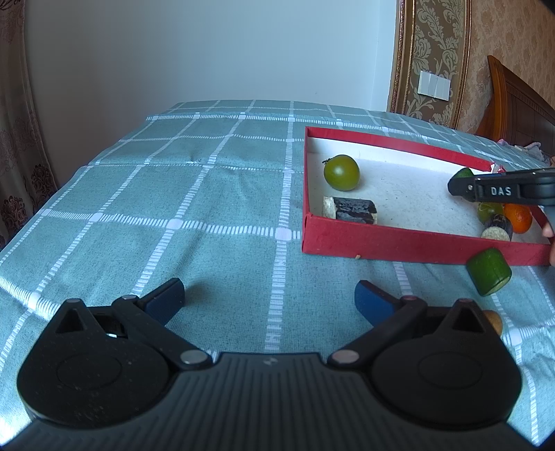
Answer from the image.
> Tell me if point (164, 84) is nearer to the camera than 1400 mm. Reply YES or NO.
YES.
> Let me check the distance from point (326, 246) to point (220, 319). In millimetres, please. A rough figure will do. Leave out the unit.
86
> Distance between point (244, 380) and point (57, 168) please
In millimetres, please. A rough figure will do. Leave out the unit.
1078
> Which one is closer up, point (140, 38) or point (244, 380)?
point (244, 380)
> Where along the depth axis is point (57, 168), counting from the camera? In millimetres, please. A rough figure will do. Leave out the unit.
727
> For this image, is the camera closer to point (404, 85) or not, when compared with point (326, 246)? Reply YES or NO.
NO.
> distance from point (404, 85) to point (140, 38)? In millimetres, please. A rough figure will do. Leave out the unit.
874
